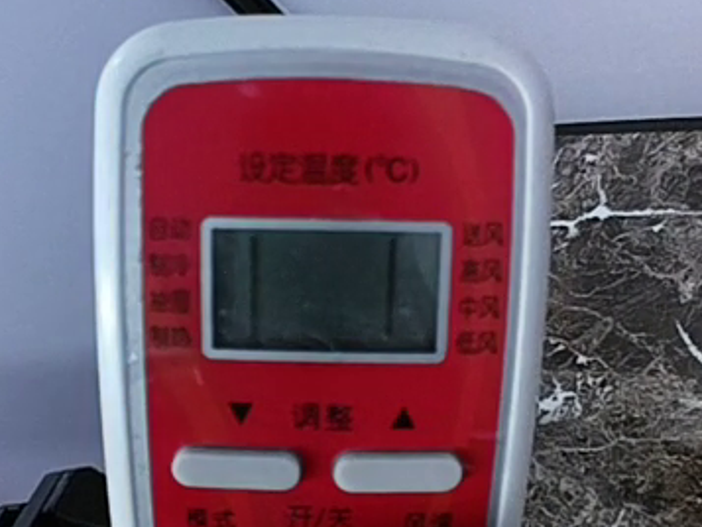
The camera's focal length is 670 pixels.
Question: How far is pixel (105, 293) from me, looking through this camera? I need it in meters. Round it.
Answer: The camera is separated from pixel (105, 293) by 0.07 m.

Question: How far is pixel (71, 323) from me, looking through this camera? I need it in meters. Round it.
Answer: The camera is separated from pixel (71, 323) by 0.67 m.

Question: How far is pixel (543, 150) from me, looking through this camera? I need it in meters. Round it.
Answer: The camera is separated from pixel (543, 150) by 0.08 m.

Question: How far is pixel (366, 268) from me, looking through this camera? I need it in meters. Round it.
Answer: The camera is separated from pixel (366, 268) by 0.07 m.

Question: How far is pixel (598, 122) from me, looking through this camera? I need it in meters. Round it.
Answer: The camera is separated from pixel (598, 122) by 0.59 m.

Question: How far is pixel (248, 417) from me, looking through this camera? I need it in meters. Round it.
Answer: The camera is separated from pixel (248, 417) by 0.08 m.

